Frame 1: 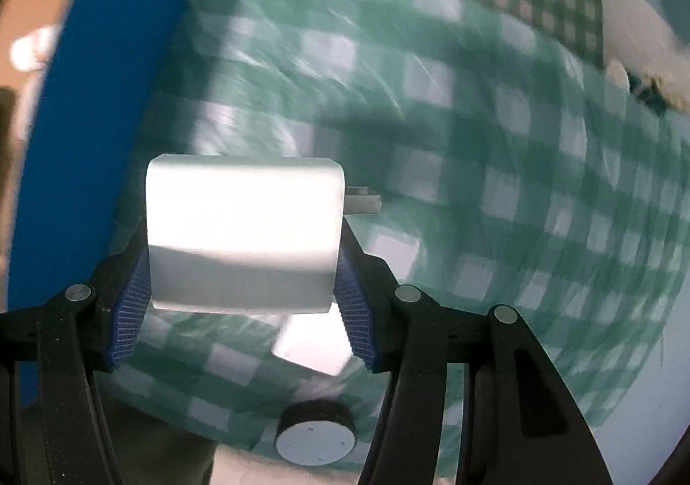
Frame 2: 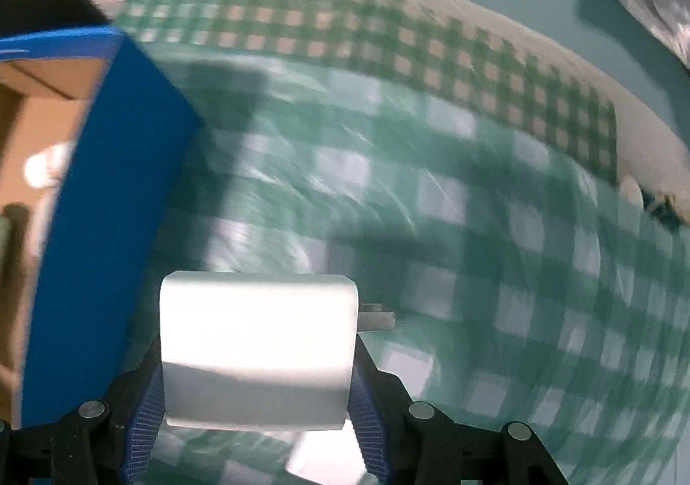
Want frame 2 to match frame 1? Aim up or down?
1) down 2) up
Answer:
1) down
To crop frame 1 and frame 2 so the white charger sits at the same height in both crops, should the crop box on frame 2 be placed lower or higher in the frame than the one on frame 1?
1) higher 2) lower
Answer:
2) lower
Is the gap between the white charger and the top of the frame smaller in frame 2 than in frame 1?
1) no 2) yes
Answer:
1) no
